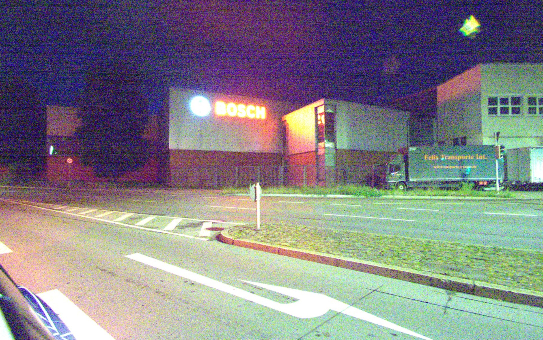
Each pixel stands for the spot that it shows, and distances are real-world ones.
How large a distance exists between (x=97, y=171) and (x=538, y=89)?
1954 inches

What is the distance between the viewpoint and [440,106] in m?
32.2

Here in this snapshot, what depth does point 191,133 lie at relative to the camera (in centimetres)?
3443

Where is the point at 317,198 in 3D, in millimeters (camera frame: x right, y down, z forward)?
(3123, 1797, 17706)

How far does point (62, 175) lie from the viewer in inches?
1644

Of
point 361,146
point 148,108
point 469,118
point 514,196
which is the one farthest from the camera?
point 148,108

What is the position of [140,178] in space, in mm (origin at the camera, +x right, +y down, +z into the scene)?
(-20850, 1479, 46428)

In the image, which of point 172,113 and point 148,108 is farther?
point 148,108

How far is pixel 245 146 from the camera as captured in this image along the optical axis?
37.4 meters

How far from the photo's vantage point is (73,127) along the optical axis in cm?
4256

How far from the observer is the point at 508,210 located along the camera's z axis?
11340 millimetres

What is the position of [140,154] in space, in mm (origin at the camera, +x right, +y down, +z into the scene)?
(-17165, -1888, 38294)

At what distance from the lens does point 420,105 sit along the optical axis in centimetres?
3606

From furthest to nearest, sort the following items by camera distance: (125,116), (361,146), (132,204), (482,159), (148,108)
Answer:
(148,108) > (125,116) > (361,146) > (482,159) > (132,204)

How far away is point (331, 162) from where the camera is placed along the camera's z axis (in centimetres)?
3150

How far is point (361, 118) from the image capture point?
3323 centimetres

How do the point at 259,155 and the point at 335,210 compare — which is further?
the point at 259,155

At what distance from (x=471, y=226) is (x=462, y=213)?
3.16m

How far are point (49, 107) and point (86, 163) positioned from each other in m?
10.2

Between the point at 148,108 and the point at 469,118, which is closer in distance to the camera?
the point at 469,118

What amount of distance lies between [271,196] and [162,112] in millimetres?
27571

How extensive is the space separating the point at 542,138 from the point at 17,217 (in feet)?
126

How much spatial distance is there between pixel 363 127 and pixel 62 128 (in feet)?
140
